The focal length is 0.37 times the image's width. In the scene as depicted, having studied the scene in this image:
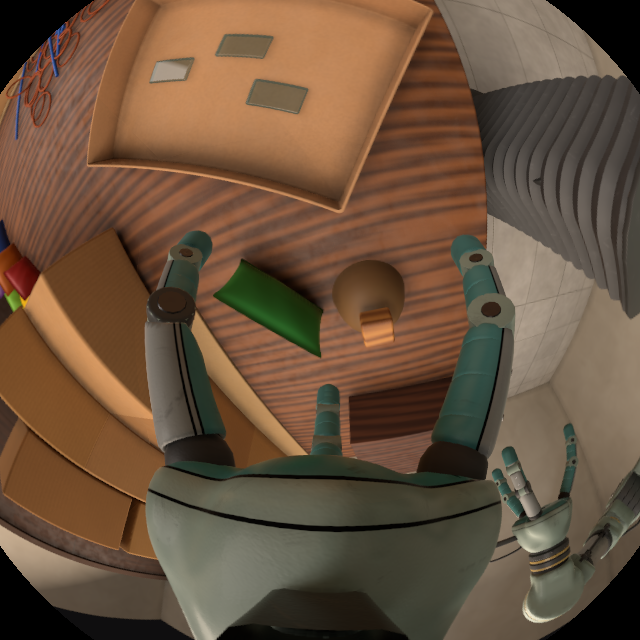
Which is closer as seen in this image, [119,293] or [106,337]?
[106,337]

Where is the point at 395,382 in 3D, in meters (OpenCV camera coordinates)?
(0.218, 0.180, 0.641)

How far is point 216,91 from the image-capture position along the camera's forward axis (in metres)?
0.23

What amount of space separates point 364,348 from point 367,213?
31.7 centimetres

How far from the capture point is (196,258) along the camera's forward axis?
0.09 metres

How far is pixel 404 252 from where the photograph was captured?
0.41m

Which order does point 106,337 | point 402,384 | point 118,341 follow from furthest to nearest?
point 402,384, point 118,341, point 106,337

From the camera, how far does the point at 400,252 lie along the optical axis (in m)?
0.41

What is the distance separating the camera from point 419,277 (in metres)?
0.44

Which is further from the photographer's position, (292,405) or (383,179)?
(292,405)

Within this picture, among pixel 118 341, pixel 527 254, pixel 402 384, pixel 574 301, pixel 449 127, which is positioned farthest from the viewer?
pixel 574 301

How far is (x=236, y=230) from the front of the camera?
1.296 feet

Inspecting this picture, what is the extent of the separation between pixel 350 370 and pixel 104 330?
23.27 inches

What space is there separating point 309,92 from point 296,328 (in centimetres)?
38.6

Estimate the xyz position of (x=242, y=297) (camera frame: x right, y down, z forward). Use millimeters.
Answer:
(-118, -34, 345)

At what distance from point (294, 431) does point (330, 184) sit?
84.8 cm

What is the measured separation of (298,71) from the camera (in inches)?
8.48

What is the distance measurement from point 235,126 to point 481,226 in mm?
475

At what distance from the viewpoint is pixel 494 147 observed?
1.050ft

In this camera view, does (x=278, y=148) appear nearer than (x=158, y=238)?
Yes

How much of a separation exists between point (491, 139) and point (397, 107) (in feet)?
1.01

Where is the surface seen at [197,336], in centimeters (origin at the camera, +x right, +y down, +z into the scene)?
(-31.3, 4.2, 54.8)

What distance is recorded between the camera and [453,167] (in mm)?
300
